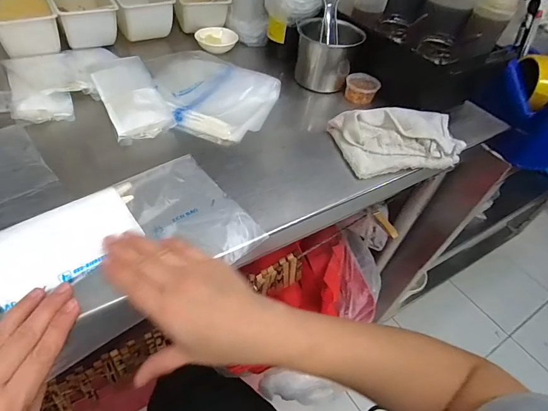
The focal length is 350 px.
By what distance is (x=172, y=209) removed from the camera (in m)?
0.36

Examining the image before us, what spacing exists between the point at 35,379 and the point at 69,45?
0.49m

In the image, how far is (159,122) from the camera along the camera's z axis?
43.7 cm

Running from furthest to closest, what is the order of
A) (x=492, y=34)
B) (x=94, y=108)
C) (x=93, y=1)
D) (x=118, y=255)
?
1. (x=93, y=1)
2. (x=492, y=34)
3. (x=94, y=108)
4. (x=118, y=255)

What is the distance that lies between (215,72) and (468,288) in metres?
1.46

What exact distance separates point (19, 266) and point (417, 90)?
0.53 m

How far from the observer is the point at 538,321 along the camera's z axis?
50.76 inches

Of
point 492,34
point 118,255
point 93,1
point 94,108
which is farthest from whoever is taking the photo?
point 93,1

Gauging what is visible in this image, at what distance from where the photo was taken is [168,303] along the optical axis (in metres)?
0.28

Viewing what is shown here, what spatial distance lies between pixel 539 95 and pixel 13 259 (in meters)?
0.69

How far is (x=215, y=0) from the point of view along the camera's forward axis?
0.57 meters

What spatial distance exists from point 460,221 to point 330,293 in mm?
307

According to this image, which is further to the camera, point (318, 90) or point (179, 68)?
point (318, 90)

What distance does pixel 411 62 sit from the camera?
519 millimetres

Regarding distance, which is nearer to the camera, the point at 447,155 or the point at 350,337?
the point at 350,337

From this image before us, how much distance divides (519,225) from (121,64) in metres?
1.41

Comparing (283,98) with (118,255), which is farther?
(283,98)

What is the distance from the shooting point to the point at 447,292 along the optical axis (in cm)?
139.9

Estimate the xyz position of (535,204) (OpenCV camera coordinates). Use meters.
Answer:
(0.858, -0.004, 1.263)

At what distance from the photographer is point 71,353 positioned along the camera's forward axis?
28.8 cm

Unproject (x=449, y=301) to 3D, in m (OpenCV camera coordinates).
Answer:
(0.648, 0.356, 1.396)

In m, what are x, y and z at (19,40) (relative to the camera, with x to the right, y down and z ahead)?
(-0.367, -0.237, 0.469)

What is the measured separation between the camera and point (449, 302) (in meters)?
1.40
